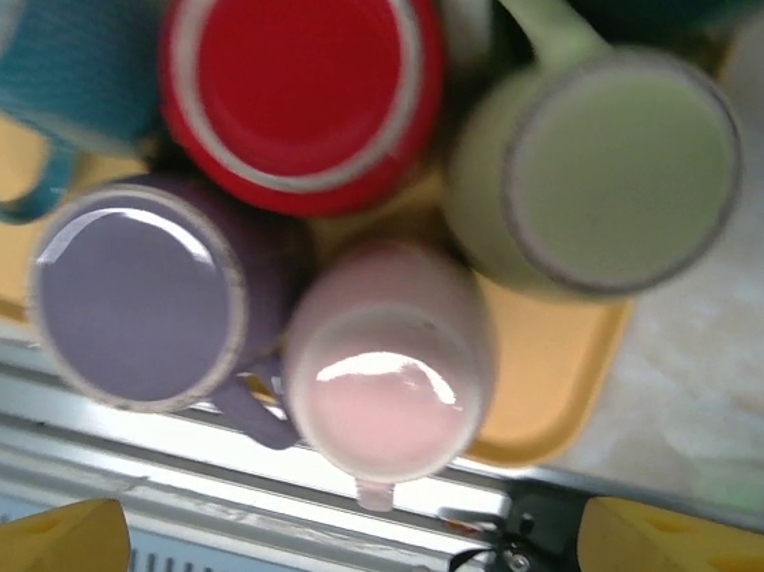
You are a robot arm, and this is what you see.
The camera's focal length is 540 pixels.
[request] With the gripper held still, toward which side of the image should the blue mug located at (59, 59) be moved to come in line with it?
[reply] Right.
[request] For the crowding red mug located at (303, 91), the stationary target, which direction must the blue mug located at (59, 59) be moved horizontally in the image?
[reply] Right.
